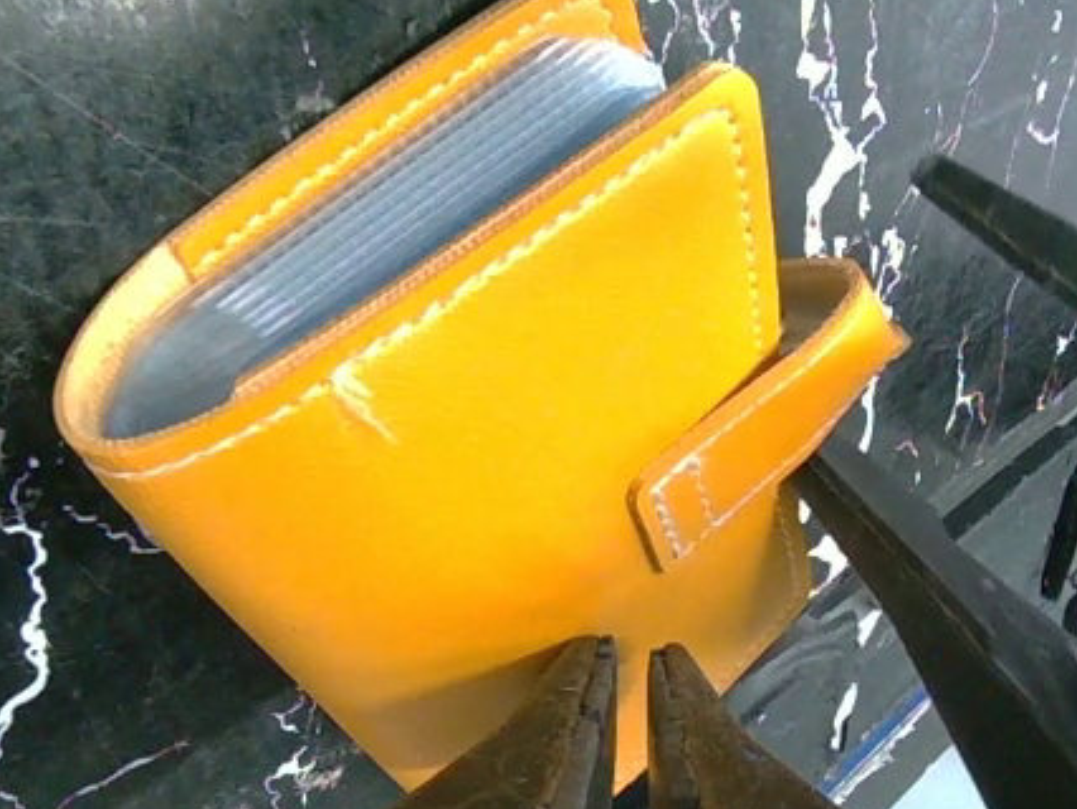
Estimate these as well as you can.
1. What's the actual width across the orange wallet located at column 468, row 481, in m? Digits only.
0.073
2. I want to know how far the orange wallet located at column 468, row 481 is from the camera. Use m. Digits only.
0.112
